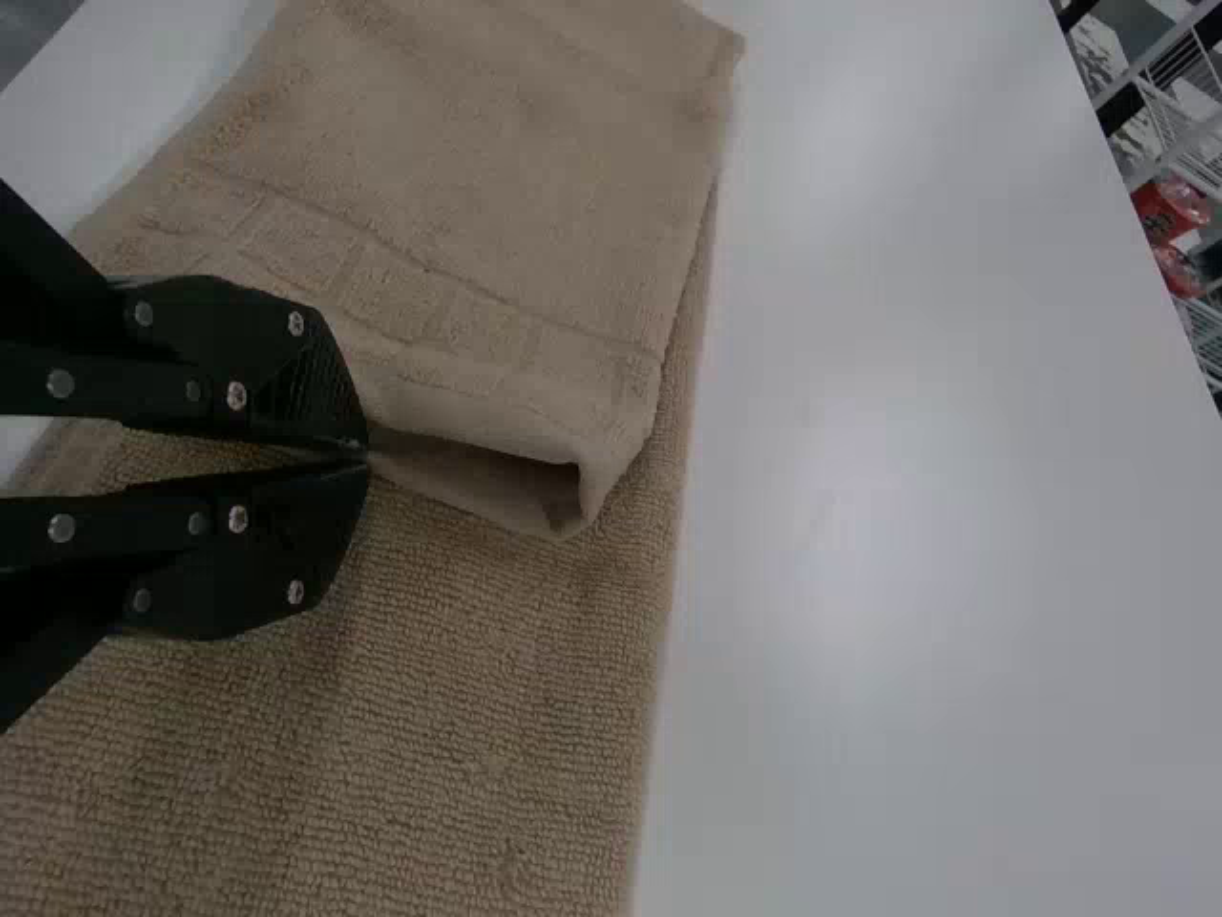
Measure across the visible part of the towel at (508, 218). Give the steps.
Real size: about 18.3 cm
Opposite edges: (262, 38), (667, 335)
Size in the image = sqrt((667 - 262)^2 + (335 - 38)^2) = 502 px
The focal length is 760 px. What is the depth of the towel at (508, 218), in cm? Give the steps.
Depth = focal length * real size / size in the image = 760 * 18.3 / 502 = 27.7 cm
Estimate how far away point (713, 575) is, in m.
0.251
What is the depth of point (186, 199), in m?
0.229
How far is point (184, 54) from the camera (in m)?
0.259
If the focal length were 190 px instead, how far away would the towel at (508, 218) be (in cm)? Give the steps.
Depth = focal length * real size / size in the image = 190 * 18.3 / 502 = 6.9 cm
